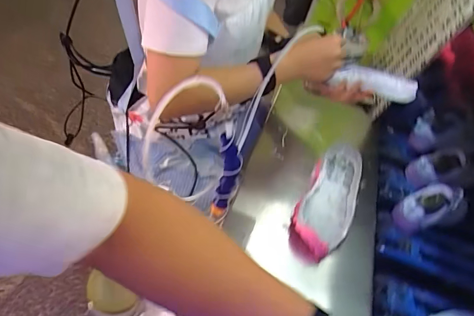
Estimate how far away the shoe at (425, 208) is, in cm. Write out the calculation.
Edge pixels: (391, 216), (466, 200)
Actual size across the view ≈ 14.0 cm
Apparent size = sqrt((466 - 391)^2 + (216 - 200)^2) = 77 px
Focal length ≈ 380 px
Distance from the camera = focal length * actual size / apparent size = 380 * 14.0 / 77 = 69.1 cm
